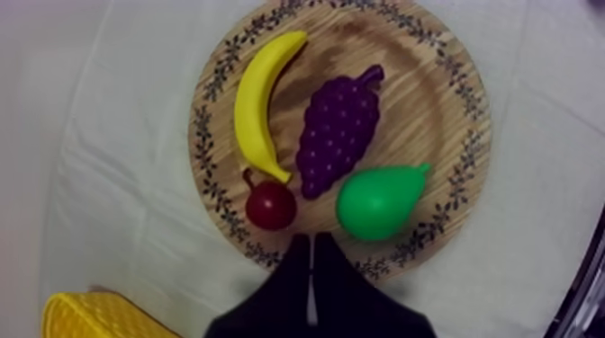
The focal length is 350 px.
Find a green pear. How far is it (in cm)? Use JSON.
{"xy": [381, 191], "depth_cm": 29.1}
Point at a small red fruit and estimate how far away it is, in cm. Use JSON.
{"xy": [272, 200], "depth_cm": 32.9}
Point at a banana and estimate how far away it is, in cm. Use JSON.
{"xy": [269, 61], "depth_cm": 33.8}
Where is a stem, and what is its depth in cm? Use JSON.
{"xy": [373, 75], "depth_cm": 31.3}
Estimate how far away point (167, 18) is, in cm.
40.8
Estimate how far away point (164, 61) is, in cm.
40.9
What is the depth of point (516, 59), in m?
0.307
